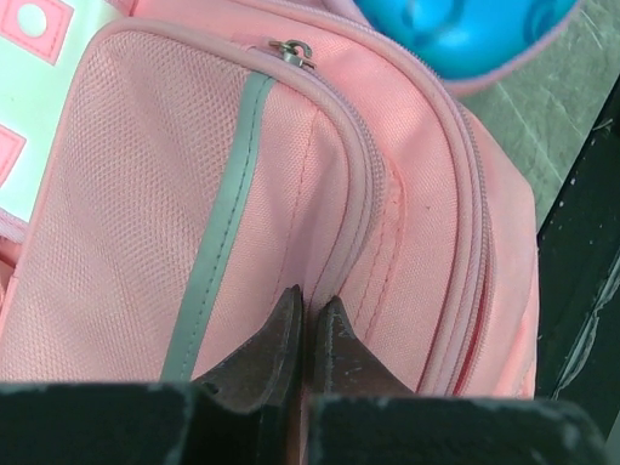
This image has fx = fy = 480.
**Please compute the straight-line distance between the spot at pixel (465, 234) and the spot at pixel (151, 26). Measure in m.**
~0.117 m

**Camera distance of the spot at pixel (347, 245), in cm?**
Depth: 12.9 cm.

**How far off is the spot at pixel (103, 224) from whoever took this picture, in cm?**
Close to 16.0 cm.

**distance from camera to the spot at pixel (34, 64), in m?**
Estimated at 0.190 m.

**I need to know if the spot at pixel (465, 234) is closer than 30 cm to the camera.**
yep

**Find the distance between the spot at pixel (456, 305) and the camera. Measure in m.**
I'd say 0.138 m.

